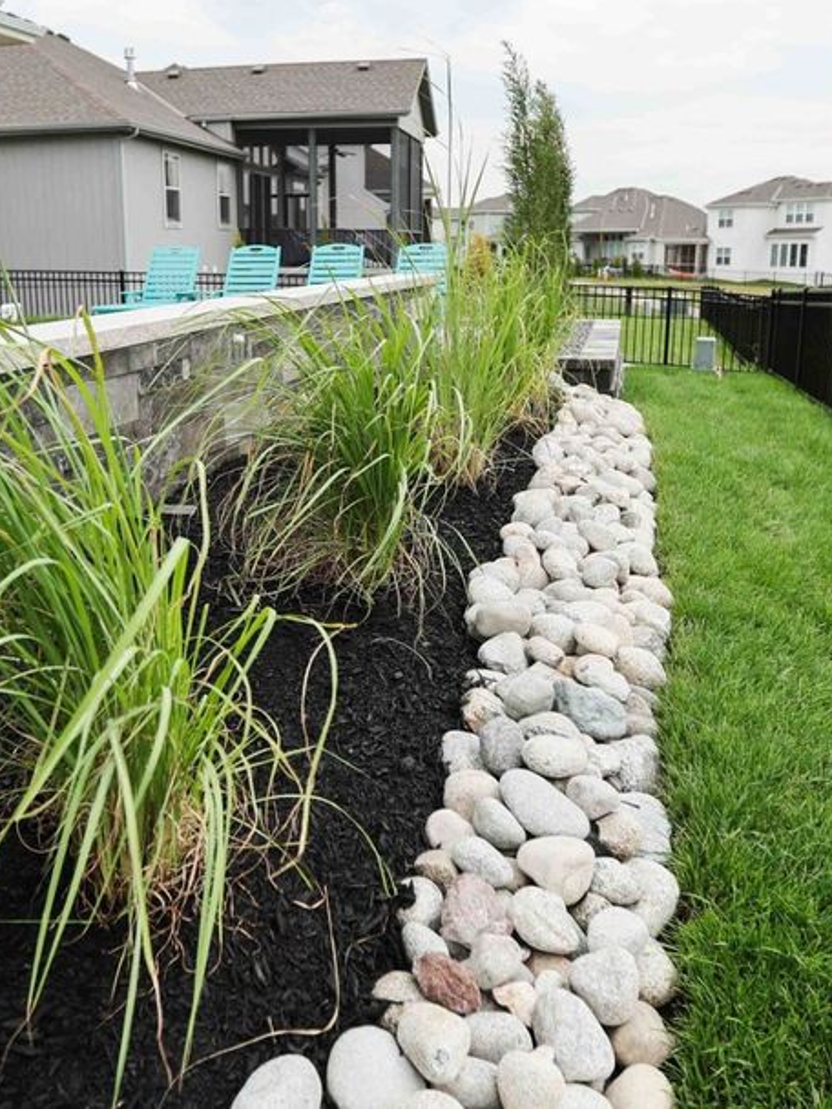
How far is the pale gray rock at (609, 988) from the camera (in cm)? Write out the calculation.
Opposite edges: (609, 948), (609, 1027)
Actual span ≈ 12.9 cm
Apparent span = 1027 - 948 = 79 px
Focal length ≈ 1020 px
Depth = focal length · actual span / apparent span = 1020 · 12.9 / 79 = 166.6 cm
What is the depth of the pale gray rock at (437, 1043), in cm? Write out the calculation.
Opposite edges: (432, 1003), (432, 1084)
Actual span ≈ 12.1 cm
Apparent span = 1084 - 1003 = 81 px
Depth = focal length · actual span / apparent span = 1020 · 12.1 / 81 = 152.4 cm
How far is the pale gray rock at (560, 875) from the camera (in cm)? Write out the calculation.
Opposite edges: (515, 861), (596, 861)
Actual span ≈ 15.2 cm
Apparent span = 596 - 515 = 81 px
Depth = focal length · actual span / apparent span = 1020 · 15.2 / 81 = 191.4 cm
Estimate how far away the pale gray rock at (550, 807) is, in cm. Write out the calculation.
Opposite edges: (507, 770), (584, 838)
Actual span ≈ 21.1 cm
Apparent span = √((584 - 507)² + (838 - 770)²) = 103 px
Depth = focal length · actual span / apparent span = 1020 · 21.1 / 103 = 209.0 cm
